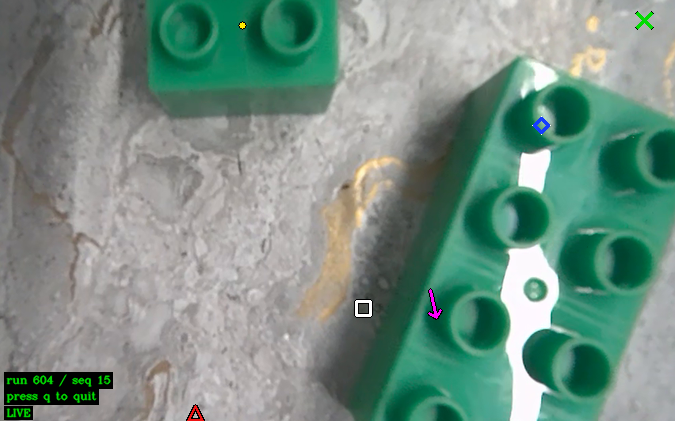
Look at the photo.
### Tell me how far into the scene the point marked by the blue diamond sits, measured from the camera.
3.5 in.

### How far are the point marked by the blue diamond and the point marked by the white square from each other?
About 1.7 in, straight-line.

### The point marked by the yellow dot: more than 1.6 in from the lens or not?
yes

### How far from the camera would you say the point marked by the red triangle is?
Depth: 3.9 in.

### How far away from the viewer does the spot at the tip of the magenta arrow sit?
Its depth is about 3.5 in.

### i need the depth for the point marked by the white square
Approximately 4.1 in.

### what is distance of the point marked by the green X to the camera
The depth is 4.5 in.

